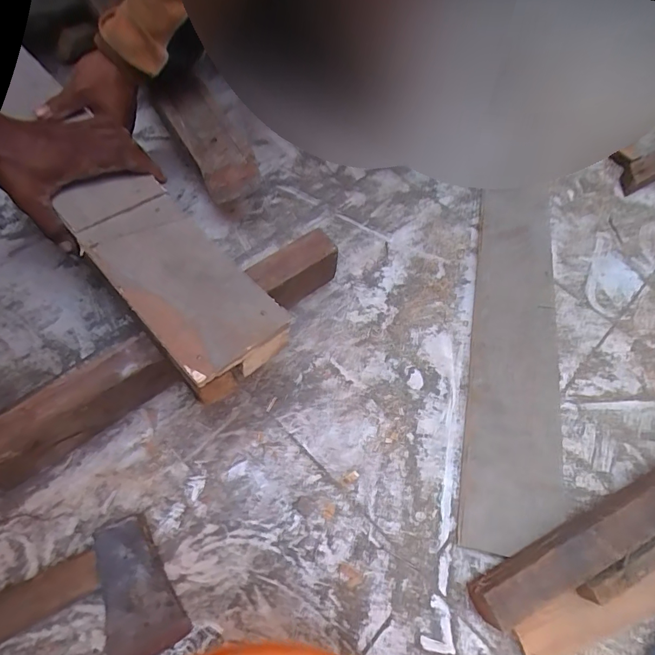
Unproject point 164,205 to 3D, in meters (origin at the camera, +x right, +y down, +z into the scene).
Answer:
(-0.171, -0.128, 0.453)

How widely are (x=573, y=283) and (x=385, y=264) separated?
253 millimetres

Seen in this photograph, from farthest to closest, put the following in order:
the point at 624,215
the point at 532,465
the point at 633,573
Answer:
1. the point at 624,215
2. the point at 532,465
3. the point at 633,573

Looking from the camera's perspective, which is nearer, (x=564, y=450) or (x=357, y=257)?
(x=564, y=450)

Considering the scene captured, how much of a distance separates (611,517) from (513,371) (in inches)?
6.67

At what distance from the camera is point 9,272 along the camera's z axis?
1.753ft

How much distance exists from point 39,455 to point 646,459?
61.2 centimetres

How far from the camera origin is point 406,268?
0.582 m

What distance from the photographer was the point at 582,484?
1.467 ft

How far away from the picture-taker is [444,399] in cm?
48.8

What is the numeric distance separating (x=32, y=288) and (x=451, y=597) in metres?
0.569

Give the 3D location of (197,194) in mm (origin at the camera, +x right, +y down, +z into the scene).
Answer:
(-190, -194, 630)

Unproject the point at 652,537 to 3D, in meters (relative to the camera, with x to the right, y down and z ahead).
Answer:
(0.278, 0.180, 0.371)

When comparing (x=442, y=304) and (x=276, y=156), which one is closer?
(x=442, y=304)

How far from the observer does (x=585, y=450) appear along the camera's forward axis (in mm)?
466

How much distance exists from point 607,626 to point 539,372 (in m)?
0.243

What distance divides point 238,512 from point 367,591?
13.8 centimetres

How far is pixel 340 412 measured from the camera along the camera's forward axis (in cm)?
47.4

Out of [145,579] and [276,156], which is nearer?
[145,579]

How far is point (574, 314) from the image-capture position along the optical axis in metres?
0.548

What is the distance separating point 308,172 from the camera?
674 mm

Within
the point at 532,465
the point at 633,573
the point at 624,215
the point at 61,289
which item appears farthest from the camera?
the point at 624,215

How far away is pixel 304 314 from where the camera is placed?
535 millimetres
